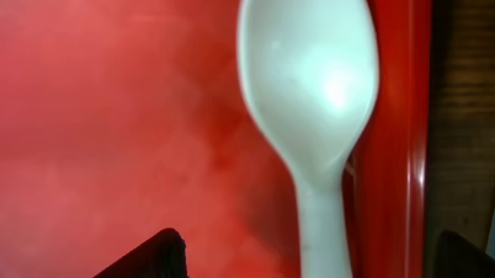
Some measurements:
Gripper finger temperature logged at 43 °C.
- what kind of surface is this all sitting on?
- It's a shiny red tray, with a dark wooden surface next to it.
- Before grasping the red tray @ [67, 67], does the gripper need to go left?
- yes
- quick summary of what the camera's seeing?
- A close-up of a white spoon lying in a red tray, with dark gripper tips at the bottom edge and dark wood on the right.
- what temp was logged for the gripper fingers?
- 43 °C
- For this frame, decide whether the end effector is aligned with the white plastic spoon @ [312, 91] to within 0.019 m.
- no
- Determine the axial distance between the fingertips and the red tray @ [67, 67]. I need it in meters.
- 0.023 m
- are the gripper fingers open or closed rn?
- open
